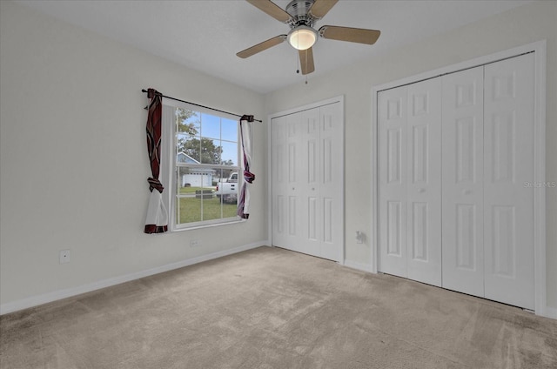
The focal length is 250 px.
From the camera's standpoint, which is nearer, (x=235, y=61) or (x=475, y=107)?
(x=475, y=107)

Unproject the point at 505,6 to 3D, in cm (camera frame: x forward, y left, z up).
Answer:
(225, -204, 160)

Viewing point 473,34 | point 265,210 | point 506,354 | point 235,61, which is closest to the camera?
point 506,354

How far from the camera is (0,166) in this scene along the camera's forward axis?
7.00ft

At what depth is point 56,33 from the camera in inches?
95.1

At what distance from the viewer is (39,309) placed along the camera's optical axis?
7.32 feet

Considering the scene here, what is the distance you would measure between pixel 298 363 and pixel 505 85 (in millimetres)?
2926

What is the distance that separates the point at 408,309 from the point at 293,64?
308 cm

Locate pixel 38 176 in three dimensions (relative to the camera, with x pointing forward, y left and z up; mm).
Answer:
(2316, 2218, 76)

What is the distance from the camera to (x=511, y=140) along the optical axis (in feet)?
7.48

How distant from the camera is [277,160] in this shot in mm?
4309

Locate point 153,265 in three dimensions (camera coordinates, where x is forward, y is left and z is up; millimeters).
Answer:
(3094, 1543, -1005)

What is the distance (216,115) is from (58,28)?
186cm

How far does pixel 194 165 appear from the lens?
3529mm

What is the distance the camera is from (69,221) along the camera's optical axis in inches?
97.7

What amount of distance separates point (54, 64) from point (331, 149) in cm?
320

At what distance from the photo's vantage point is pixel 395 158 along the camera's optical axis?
117 inches

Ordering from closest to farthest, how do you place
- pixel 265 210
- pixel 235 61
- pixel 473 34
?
pixel 473 34 → pixel 235 61 → pixel 265 210

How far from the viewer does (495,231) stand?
7.73 feet

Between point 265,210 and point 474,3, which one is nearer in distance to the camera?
point 474,3

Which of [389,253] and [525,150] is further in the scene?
[389,253]

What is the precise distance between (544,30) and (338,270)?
10.1ft

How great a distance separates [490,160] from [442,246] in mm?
967
